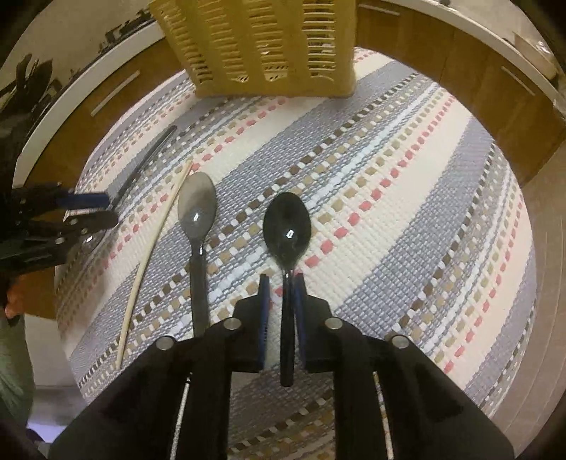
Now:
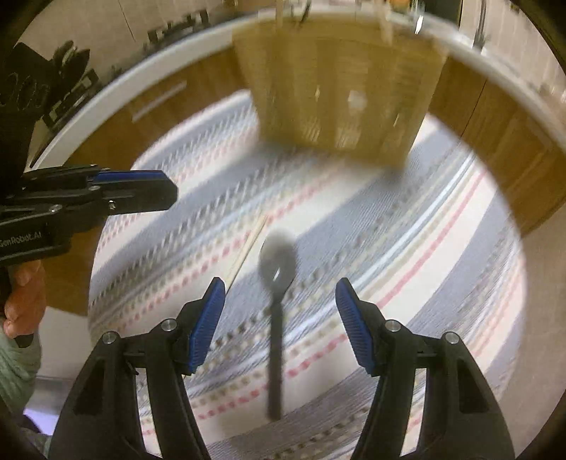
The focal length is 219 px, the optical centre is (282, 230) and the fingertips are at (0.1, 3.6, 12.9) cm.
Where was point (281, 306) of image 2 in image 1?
[201, 257]
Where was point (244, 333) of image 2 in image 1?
[169, 295]
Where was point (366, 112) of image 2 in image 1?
[286, 45]
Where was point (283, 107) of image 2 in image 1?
[207, 60]
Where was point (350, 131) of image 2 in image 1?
[276, 65]
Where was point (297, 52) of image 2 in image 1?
[204, 2]
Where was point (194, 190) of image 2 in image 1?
[132, 160]
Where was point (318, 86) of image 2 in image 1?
[232, 30]
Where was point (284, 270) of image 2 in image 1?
[203, 216]
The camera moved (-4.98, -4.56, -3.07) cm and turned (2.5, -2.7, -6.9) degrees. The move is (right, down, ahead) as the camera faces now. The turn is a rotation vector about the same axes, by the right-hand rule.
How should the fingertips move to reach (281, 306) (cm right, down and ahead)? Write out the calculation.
Same point in image 1: (201, 257)
Lens distortion: small
Corrected for the turn = (201, 257) rotated by (-2.5, 2.7, 6.9) degrees = (209, 257)
Shift in x = 209 - 281 = -72 px
Pixels from centre = 209 - 282 = -73 px
Depth = (focal length * move right - pixels from centre * move ahead) / shift = (219 * (-4.98) - (-73) * (-3.07)) / (-72) = (-1090.62 - 224.11) / (-72) = -1314.73 / (-72) = 18.3 cm
Right of the camera: about -0.1 cm
Down from the camera: about 6.6 cm
Offset = (right, down, depth) - fingertips = (-0.1, 6.6, 18.3) - (0.1, 3.6, 12.9) = (-0.2, 3.0, 5.4) cm
Is that point where the fingertips would close? no
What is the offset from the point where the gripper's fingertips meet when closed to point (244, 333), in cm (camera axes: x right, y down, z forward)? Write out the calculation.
Same point in image 1: (169, 295)
Lens distortion: too large to triangulate
Estimated depth: about 17.4 cm
Right of the camera: about -3.3 cm
Down from the camera: about 9.0 cm
Offset = (right, down, depth) - fingertips = (-3.3, 9.0, 17.4) - (0.1, 3.6, 12.9) = (-3.4, 5.4, 4.5) cm
Is that point where the fingertips would close? no
